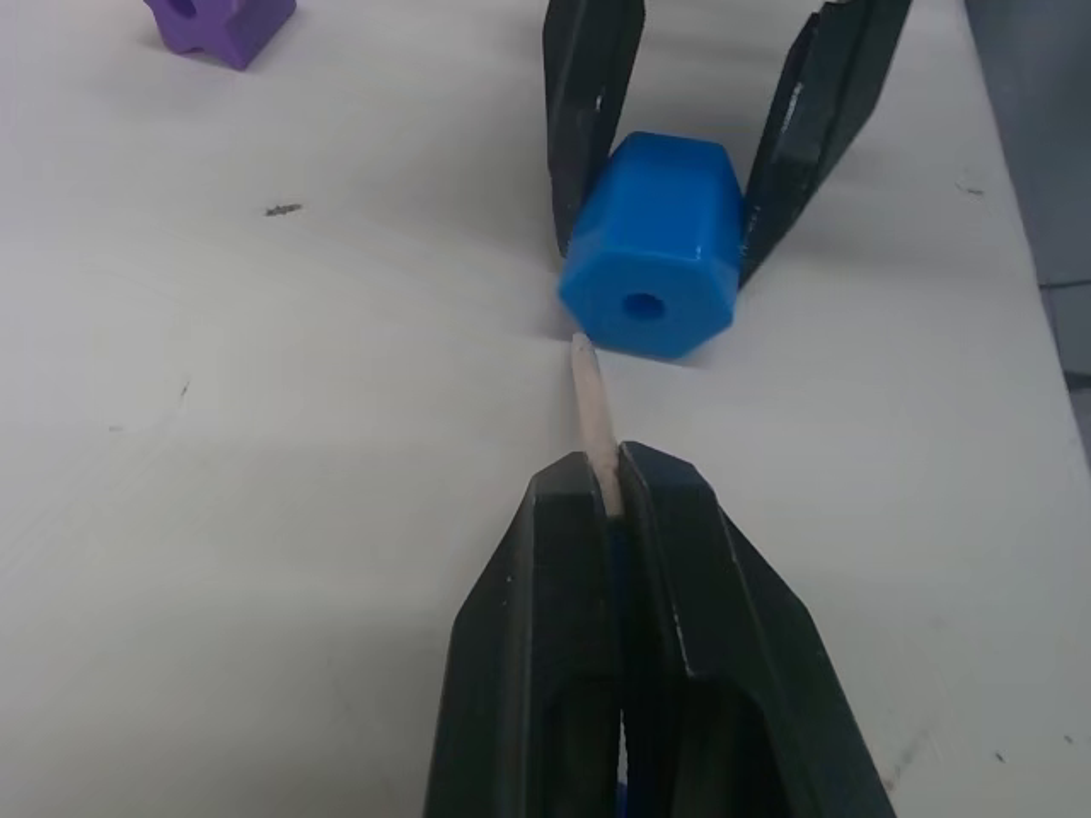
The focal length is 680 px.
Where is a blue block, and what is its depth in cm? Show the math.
Pixel: (650, 282)
Edges: (637, 353), (673, 136)
Size in pixels = sqrt((673 - 637)^2 + (353 - 136)^2) = 220 px
True size: about 3.9 cm
Distance from the camera = focal length * true size / size in pixels = 680 * 3.9 / 220 = 12.1 cm
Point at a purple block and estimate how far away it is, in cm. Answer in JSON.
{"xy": [229, 29], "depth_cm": 15.9}
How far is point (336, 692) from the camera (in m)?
0.098
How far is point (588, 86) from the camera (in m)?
0.116
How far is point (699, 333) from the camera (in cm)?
11.8
